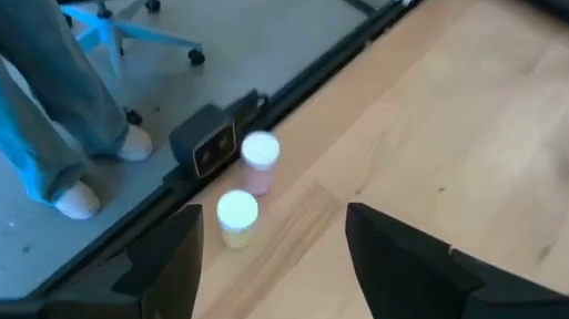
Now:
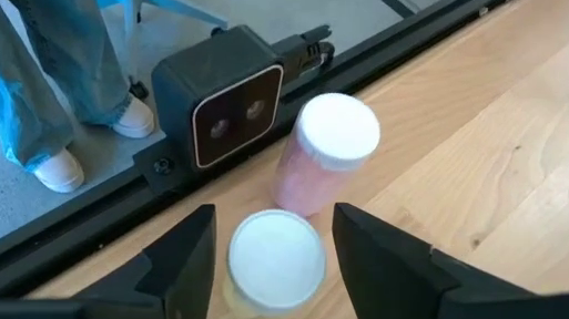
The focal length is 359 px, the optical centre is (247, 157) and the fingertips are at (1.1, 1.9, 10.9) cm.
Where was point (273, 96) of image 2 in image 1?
[231, 136]
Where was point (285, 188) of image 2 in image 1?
[245, 181]
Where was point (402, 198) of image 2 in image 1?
[315, 177]
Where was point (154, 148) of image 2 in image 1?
[174, 172]
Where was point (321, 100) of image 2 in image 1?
[251, 139]
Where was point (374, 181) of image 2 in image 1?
[297, 169]
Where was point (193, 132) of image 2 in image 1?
[194, 161]
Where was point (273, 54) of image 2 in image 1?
[226, 116]
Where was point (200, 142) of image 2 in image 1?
[198, 165]
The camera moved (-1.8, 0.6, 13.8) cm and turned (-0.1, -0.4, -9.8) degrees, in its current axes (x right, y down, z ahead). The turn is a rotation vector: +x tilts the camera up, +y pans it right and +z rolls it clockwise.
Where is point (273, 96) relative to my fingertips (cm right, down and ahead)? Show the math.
Match in image 1: (231, 136)
Lens distortion: small
With the camera's turn undone = (231, 136) rotated by (0.1, 0.4, 9.8) degrees = (237, 133)
Disparity in y = 133 - 96 = 37 px
Pixels from centre = 133 - 157 = -24 px
Depth = (focal length * move down - pixels from centre * move ahead) / disparity = (359 * 0.6 - (-24) * 13.8) / 37 = (215.4 - (-331.2)) / 37 = 546.6 / 37 = 14.8 cm
Right of the camera = (x - centre x) * depth / focal length = (273 - 247) * 14.8 / 359 = 1.1 cm
Down from the camera = (y - centre y) * depth / focal length = (96 - 157) * 14.8 / 359 = -2.5 cm
Offset = (right, down, depth) - fingertips = (1.1, -2.5, 14.8) - (1.1, 1.9, 10.9) = (0.0, -4.4, 3.9) cm
If I closed now, would that point be between the fingertips? no
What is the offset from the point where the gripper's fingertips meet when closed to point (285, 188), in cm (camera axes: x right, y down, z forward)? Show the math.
Match in image 1: (245, 181)
Lens distortion: small
With the camera's turn undone = (245, 181) rotated by (0.1, 0.4, 9.8) degrees = (243, 180)
Disparity in x = 243 - 285 = -42 px
Pixels from centre = 243 - 247 = -4 px
Depth = (focal length * move right - pixels from centre * move ahead) / disparity = (359 * (-1.8) - (-4) * 13.8) / (-42) = (-646.2 - (-55.2)) / (-42) = -591 / (-42) = 14.1 cm
Right of the camera = (x - centre x) * depth / focal length = (285 - 247) * 14.1 / 359 = 1.5 cm
Down from the camera = (y - centre y) * depth / focal length = (188 - 157) * 14.1 / 359 = 1.2 cm
Offset = (right, down, depth) - fingertips = (1.5, 1.2, 14.1) - (1.1, 1.9, 10.9) = (0.4, -0.7, 3.2) cm
If I closed now, would that point be between the fingertips? no
